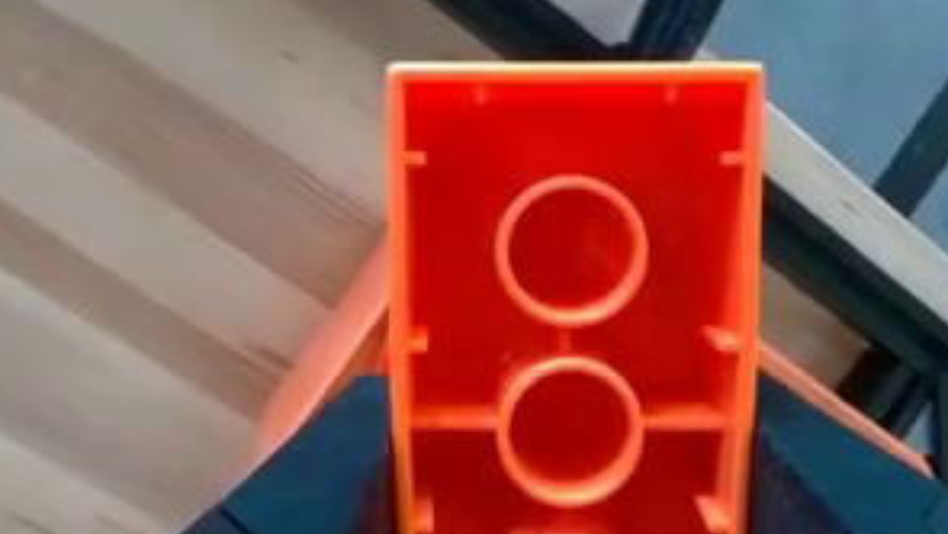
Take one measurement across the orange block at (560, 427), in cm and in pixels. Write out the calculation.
Real span ≈ 3.0 cm
Opposite edges: (396, 427), (750, 427)
Span in the image = 750 - 396 = 354 px
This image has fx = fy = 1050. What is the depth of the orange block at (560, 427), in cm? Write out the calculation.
Depth = focal length · real span / span in the image = 1050 · 3.0 / 354 = 8.9 cm
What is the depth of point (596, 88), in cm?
8.8
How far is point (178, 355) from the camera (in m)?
0.331
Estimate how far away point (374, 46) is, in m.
0.327
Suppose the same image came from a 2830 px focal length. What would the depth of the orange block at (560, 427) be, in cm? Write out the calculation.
Depth = focal length · real span / span in the image = 2830 · 3.0 / 354 = 24.0 cm
